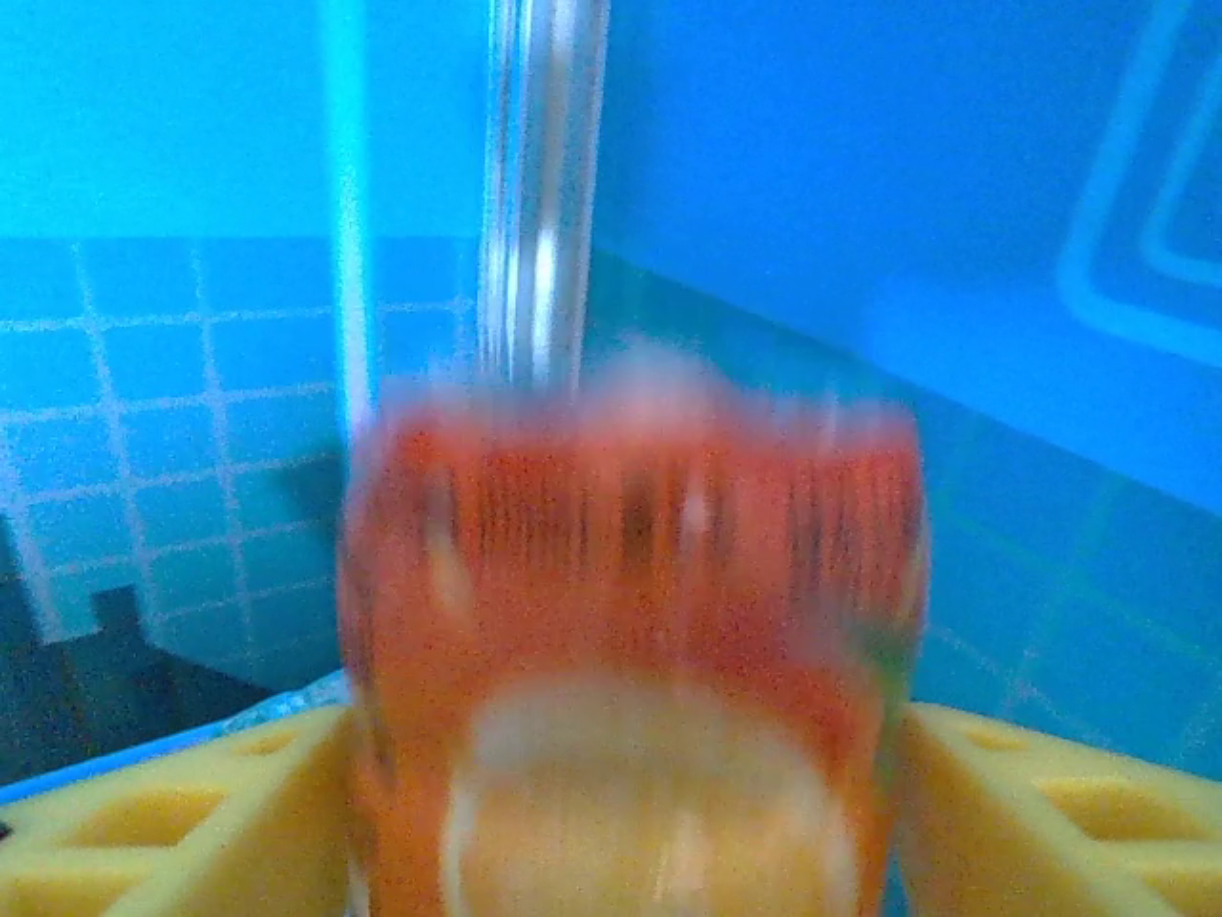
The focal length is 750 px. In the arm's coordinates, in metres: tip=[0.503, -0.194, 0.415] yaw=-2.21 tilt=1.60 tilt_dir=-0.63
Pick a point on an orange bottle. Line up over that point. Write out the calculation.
Orange bottle: at (631, 612)
Where the gripper would land: (625, 743)
Error right in the image ≈ -0.002 m
Error up in the image ≈ -0.011 m, after correcting for the viewing angle (in raw pixels, the point is above the landing spot)
Image right, in the arm's axes = (cos(yaw), sin(yaw)) = (cos(-2.21), sin(-2.21)) = (-0.597, -0.803)
Image up, in the arm's axes = (-sin(yaw), cos(yaw)) = (0.803, -0.597)
Move = error right × image right + error up × image up = -0.002 × (-0.597, -0.803) + (-0.011) × (0.803, -0.597) = (-0.008, 0.008) m
New position = tip + move = (0.503, -0.194) + (-0.008, 0.008) = (0.495, -0.186) m
Distance to move = √((-0.008)² + 0.008²) = 0.011 m
Already lined up (within 0.02 m)? 0.011 < 0.02, so yes
